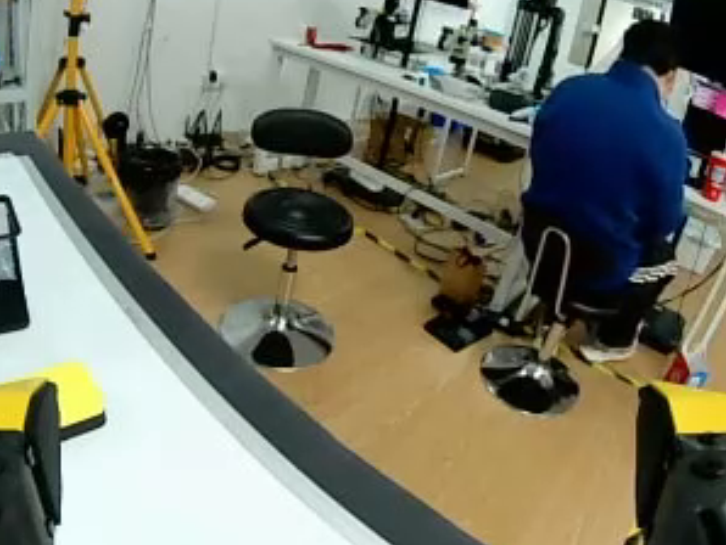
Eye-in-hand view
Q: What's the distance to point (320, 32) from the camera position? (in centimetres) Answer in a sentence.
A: Point (320, 32) appears at a camera distance of 330.8 cm.
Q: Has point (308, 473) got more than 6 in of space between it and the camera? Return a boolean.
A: true
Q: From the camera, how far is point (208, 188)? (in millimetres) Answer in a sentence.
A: Point (208, 188) appears at a camera distance of 2511 mm.
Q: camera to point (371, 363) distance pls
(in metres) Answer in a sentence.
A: Measured from the camera, point (371, 363) is 1.664 m away.
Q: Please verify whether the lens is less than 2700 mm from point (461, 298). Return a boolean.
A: true
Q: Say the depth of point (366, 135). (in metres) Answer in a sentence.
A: In camera coordinates, point (366, 135) has a depth of 3.662 m.
